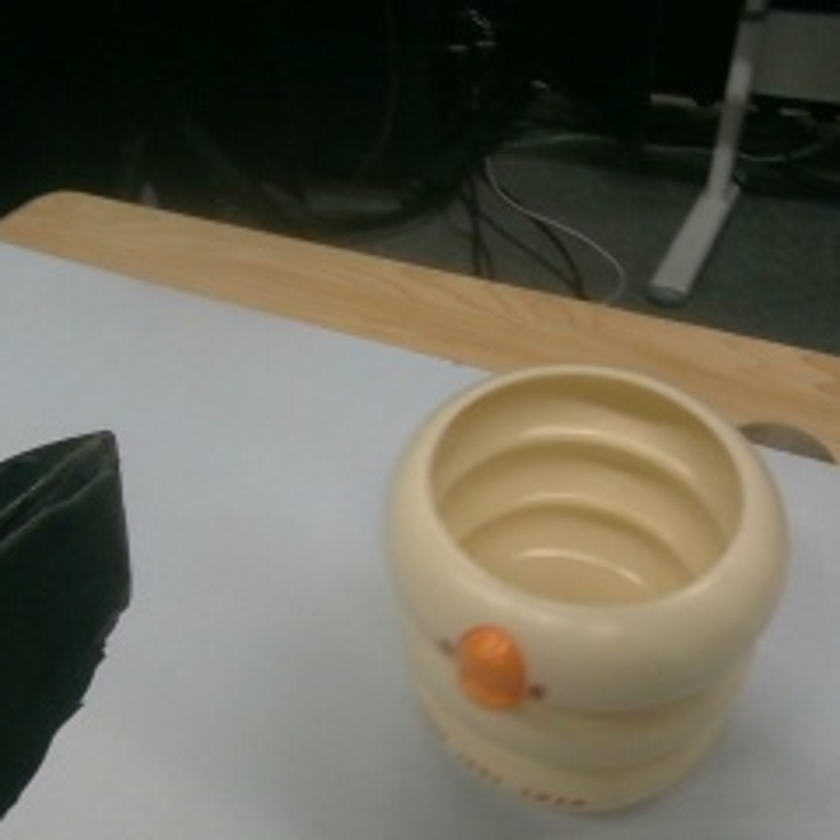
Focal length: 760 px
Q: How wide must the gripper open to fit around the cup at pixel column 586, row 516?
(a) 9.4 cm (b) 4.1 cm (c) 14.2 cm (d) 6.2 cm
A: (a) 9.4 cm
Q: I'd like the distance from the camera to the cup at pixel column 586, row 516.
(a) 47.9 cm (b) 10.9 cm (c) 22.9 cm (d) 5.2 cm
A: (c) 22.9 cm
